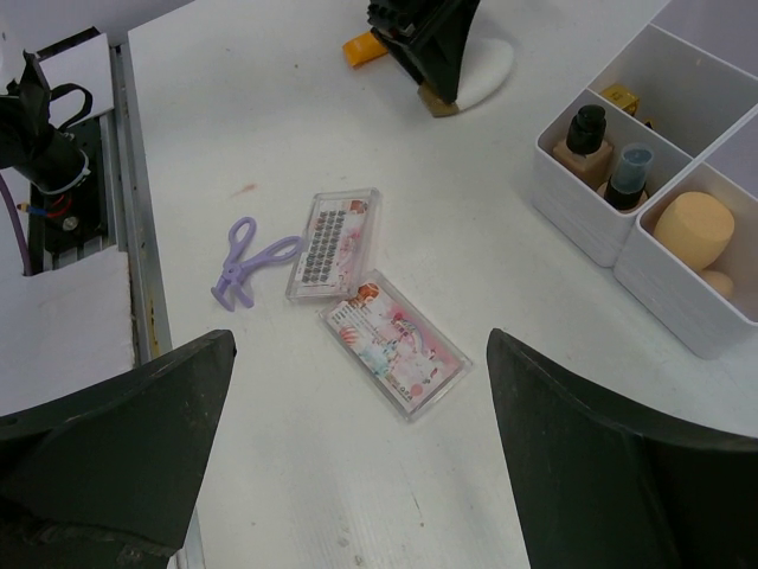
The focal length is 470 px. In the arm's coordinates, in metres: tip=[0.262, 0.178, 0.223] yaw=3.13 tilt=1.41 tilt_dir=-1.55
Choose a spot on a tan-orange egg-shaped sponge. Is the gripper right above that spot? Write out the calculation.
Tan-orange egg-shaped sponge: pixel (693, 227)
Going straight down, the gripper lands at: (425, 458)
Offset right in the picture ≈ 0.175 m
Offset up in the picture ≈ 0.112 m
Picture right, in the arm's axes = (cos(yaw), sin(yaw)) = (cos(3.13), sin(3.13)) = (-1.000, 0.012)
Picture up, in the arm's axes = (-sin(yaw), cos(yaw)) = (-0.012, -1.000)
Move = offset right * picture right + offset up * picture up = 0.175 * (-1.000, 0.012) + 0.112 * (-0.012, -1.000) = (-0.176, -0.110) m
Goal = tip + move = (0.262, 0.178) + (-0.176, -0.110) = (0.086, 0.068) m
Length of the move = sqrt((-0.176)^2 + (-0.110)^2) = 0.208 m
Lined up (within 0.02 m)? 0.208 >= 0.02, so no
